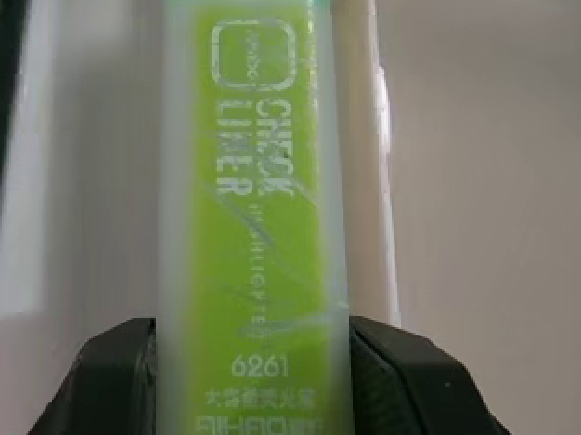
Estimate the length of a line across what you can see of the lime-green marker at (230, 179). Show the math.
Actual span ≈ 2.4 cm
Endpoints: (162, 179), (340, 179)
Span in pixels = 340 - 162 = 178 px
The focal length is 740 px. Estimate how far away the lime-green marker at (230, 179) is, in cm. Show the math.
Distance from the camera = focal length * actual span / span in pixels = 740 * 2.4 / 178 = 10.0 cm
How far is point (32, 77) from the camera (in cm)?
14.7
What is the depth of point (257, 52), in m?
0.10
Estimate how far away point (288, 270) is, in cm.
9.3
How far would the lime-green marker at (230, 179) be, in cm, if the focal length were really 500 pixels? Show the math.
Distance from the camera = focal length * actual span / span in pixels = 500 * 2.4 / 178 = 6.7 cm
